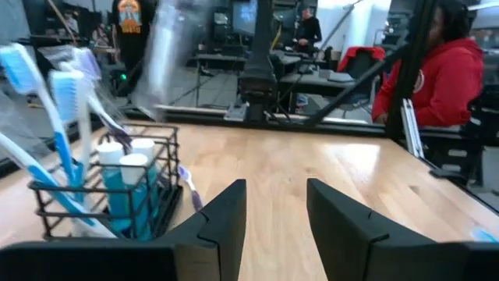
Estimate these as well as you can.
Which answer, left or right, is the true side of the gripper where the purple-handled toothbrush located at (185,178) sits in the camera view? left
Coming at the blue-white toothbrush located at (23,74) from the side opposite the purple-handled toothbrush located at (185,178): is that the right or left in the camera image? left
Which vertical edge of the picture, left or right, is furthest from the blue-white toothbrush located at (23,74)? right
In standard image coordinates, where y grows downward, which of the purple-handled toothbrush located at (185,178) or the blue-white toothbrush located at (23,74) has the smaller y value? the blue-white toothbrush
